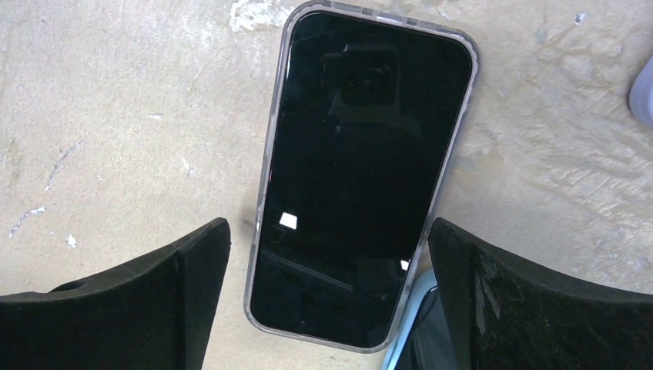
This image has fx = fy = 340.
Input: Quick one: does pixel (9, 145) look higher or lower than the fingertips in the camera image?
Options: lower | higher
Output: higher
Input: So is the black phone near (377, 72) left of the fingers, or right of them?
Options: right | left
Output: right
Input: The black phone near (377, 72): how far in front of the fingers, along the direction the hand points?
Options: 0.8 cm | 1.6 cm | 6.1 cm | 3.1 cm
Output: 3.1 cm
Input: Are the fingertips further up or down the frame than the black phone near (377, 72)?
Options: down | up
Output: down
